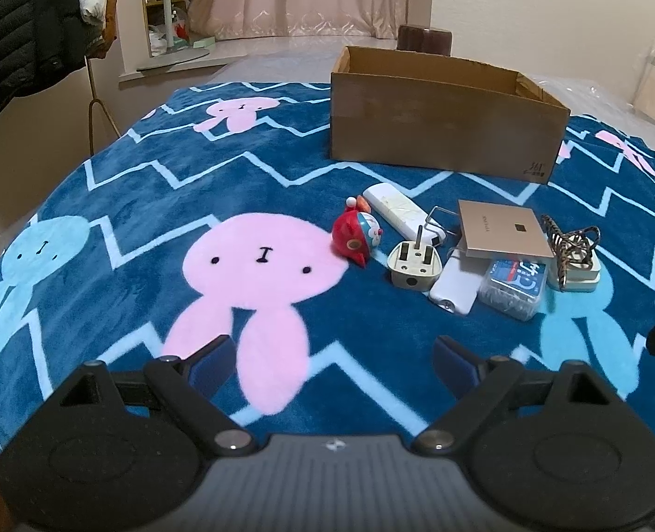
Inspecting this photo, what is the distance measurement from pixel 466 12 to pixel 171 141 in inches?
51.85

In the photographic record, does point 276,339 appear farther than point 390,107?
No

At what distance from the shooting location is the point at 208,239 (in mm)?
335

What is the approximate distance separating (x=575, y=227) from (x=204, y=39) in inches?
86.22

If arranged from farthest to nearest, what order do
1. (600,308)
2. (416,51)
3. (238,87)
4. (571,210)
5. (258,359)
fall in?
(238,87) > (416,51) > (571,210) > (600,308) > (258,359)

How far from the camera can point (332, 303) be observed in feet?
0.92

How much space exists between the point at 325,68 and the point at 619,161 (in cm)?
82.1

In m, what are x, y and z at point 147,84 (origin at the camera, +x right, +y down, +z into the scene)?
(-0.882, -0.873, 1.352)

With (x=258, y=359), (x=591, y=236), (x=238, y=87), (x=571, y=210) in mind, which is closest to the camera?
(x=258, y=359)

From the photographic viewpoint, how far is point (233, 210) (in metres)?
0.37

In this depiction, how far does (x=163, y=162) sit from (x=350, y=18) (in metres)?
1.86

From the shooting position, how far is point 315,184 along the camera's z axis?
0.41m

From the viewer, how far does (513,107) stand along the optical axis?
0.36 meters

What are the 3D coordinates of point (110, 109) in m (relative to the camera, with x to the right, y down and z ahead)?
(-1.158, -0.817, 1.430)

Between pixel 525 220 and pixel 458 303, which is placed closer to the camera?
pixel 458 303

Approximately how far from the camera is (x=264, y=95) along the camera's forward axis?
0.71m

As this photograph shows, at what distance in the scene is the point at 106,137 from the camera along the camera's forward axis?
141.2 cm

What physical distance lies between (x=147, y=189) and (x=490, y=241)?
0.42m

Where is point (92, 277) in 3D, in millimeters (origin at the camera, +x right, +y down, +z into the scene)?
(-238, 14, 292)

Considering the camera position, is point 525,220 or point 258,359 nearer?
point 258,359

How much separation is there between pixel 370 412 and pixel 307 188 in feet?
0.90

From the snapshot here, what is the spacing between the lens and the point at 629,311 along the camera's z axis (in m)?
0.26

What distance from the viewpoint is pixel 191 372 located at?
10.0cm
